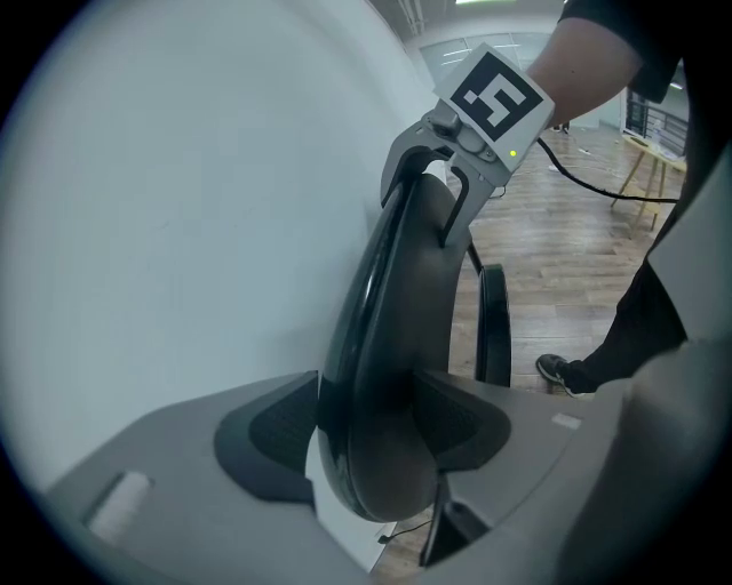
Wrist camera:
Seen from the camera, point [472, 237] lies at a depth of 1.188m.
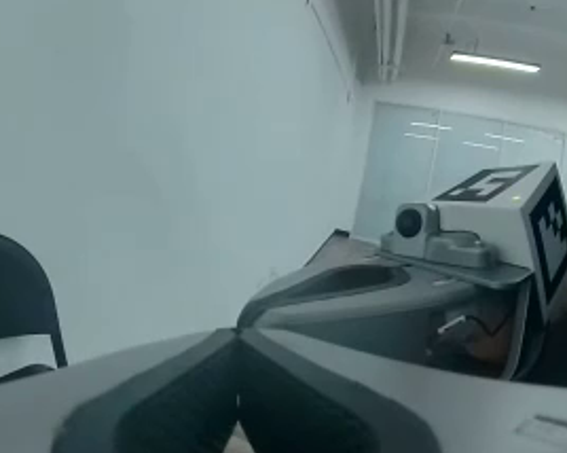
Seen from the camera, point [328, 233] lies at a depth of 4.508m.
